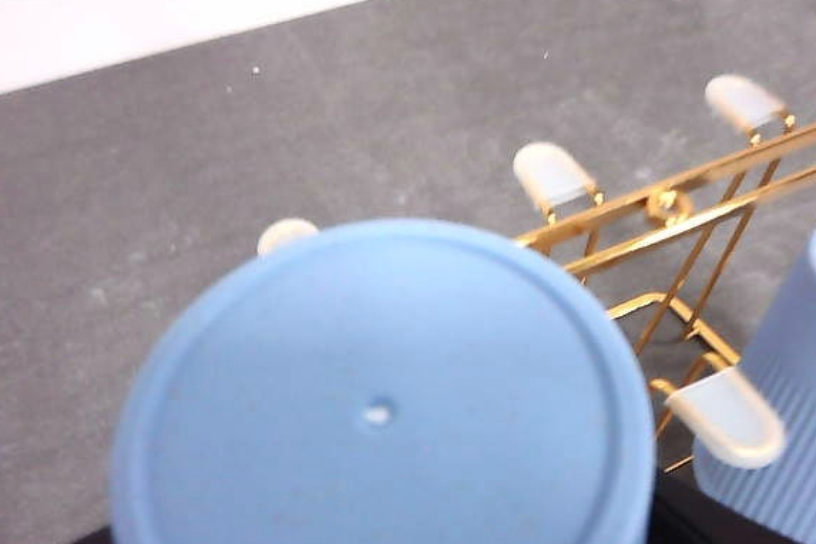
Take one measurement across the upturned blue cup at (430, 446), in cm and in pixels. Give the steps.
Real size ≈ 6.3 cm
Opposite edges: (114, 446), (654, 446)
Size in the image = 654 − 114 = 540 px
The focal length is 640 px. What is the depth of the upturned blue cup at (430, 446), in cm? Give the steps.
Depth = focal length × real size / size in the image = 640 × 6.3 / 540 = 7.5 cm
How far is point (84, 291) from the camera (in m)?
0.37
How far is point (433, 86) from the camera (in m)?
0.48
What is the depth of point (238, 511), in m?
0.07
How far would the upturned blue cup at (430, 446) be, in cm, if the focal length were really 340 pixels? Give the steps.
Depth = focal length × real size / size in the image = 340 × 6.3 / 540 = 4.0 cm
